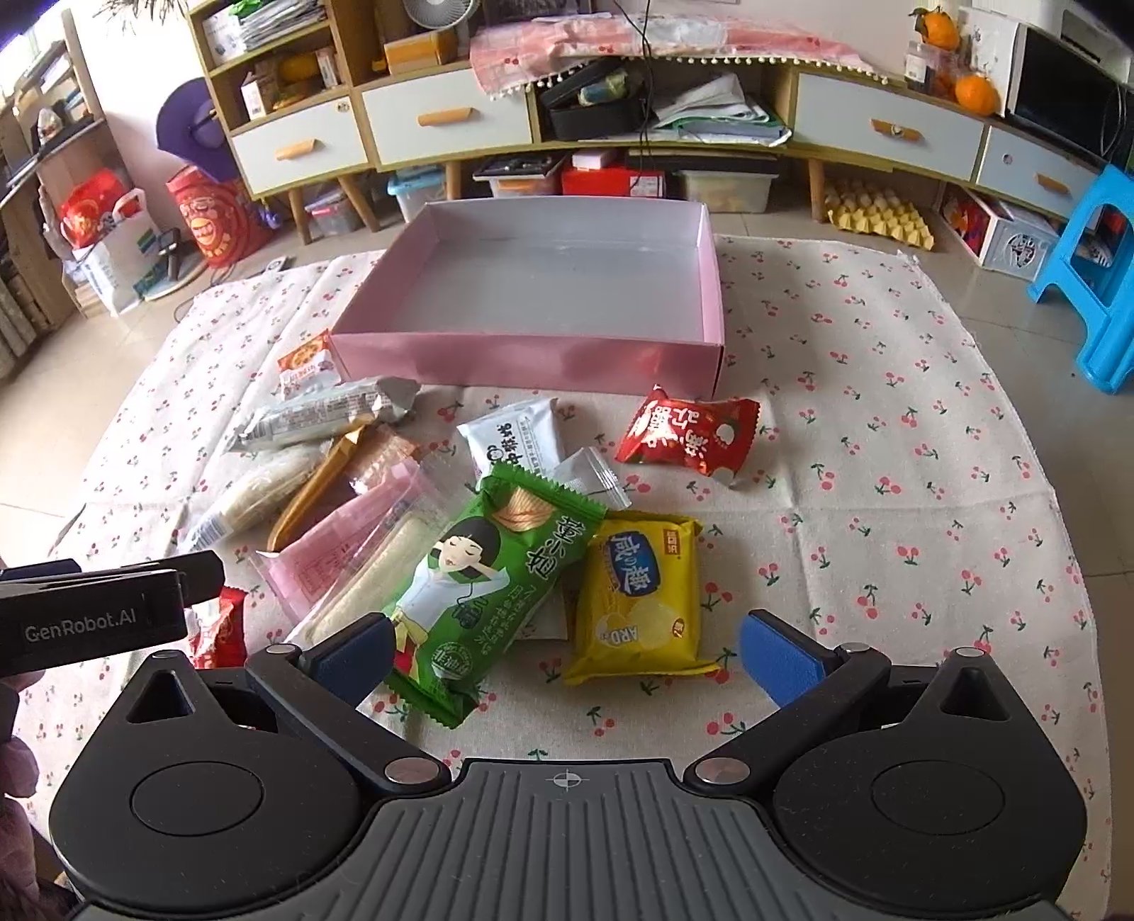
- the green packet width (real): 5 centimetres.
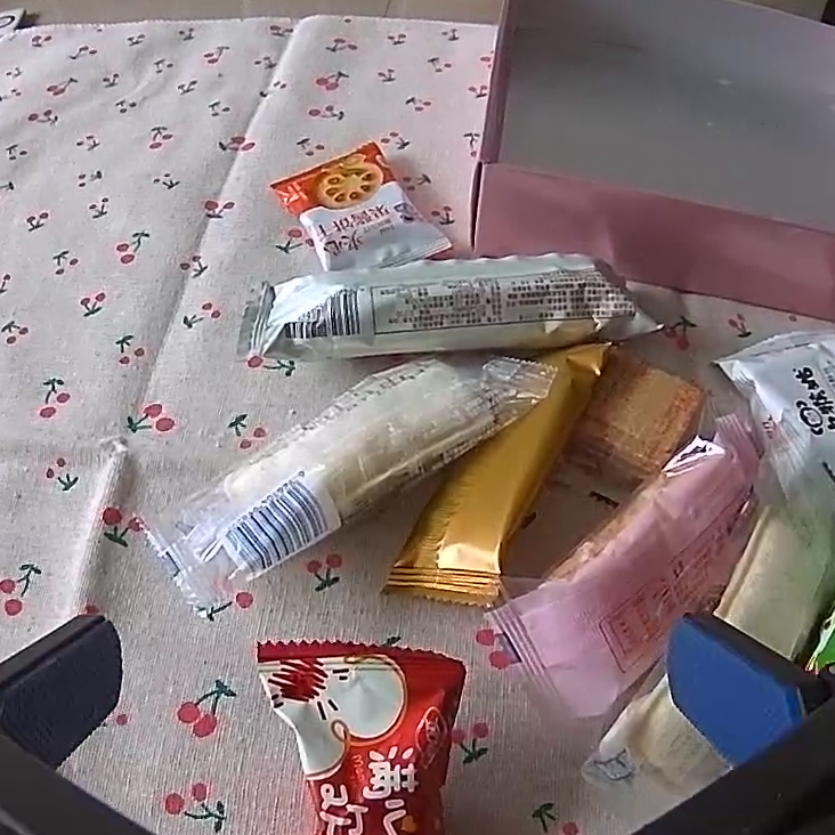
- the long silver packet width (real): 3 centimetres.
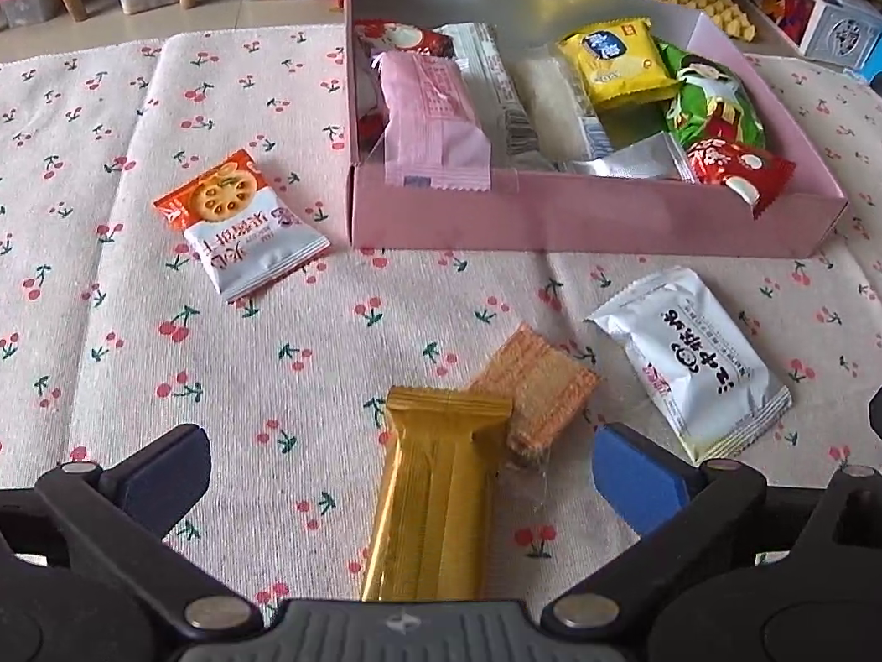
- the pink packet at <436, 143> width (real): 3 centimetres.
